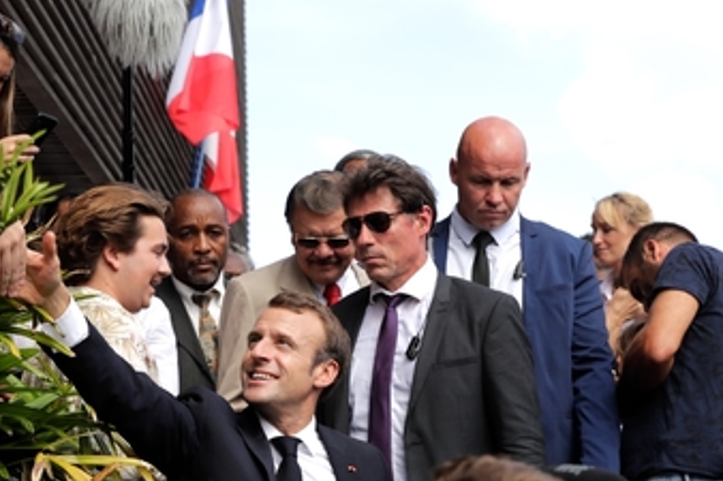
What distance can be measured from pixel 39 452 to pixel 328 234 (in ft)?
7.58

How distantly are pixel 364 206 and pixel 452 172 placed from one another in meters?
0.72

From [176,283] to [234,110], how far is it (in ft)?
14.6

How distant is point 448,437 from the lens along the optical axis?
4373 mm

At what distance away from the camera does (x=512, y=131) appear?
206 inches

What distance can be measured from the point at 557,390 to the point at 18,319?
227cm

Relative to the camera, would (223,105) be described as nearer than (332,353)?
No

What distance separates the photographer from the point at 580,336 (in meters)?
5.09

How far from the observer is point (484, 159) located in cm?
517

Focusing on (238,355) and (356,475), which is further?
(238,355)

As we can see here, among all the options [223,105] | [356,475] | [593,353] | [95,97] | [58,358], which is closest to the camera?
[58,358]

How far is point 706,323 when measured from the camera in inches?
199

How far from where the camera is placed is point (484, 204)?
17.1 ft

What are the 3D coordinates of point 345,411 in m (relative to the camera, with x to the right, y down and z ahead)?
(-0.05, 0.51, 4.57)

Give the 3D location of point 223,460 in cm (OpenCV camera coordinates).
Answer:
(-35, 56, 385)

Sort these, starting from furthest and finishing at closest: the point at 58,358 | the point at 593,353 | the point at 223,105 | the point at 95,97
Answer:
the point at 95,97 → the point at 223,105 → the point at 593,353 → the point at 58,358

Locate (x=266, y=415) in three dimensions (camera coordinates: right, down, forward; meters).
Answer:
(-0.25, 0.47, 4.06)

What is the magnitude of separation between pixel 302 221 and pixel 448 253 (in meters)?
0.60

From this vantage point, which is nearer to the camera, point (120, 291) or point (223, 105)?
point (120, 291)

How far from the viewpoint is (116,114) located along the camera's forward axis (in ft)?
47.4

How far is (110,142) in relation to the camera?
13.7 meters

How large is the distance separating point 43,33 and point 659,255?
574cm

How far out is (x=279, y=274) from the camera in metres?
5.53
